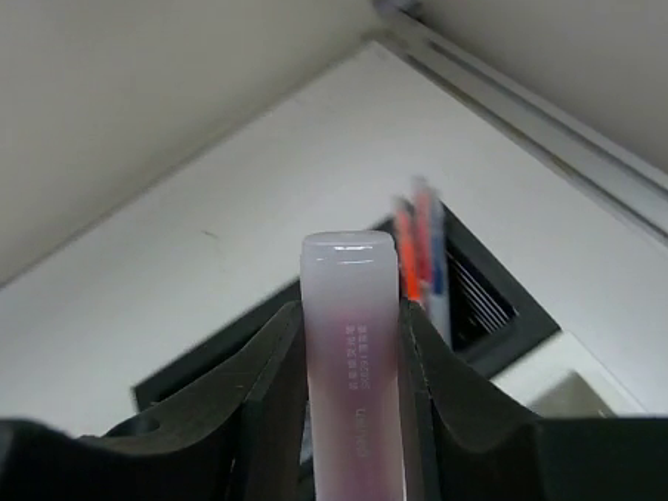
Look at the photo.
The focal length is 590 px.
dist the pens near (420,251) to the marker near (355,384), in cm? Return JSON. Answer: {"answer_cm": 16}
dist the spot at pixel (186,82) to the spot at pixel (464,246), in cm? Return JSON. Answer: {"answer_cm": 43}
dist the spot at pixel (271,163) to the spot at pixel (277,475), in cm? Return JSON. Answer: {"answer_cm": 51}
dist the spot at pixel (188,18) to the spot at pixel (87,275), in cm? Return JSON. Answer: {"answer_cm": 27}
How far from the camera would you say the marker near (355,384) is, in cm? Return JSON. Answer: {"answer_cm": 14}
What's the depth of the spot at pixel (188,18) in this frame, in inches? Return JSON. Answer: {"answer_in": 22}
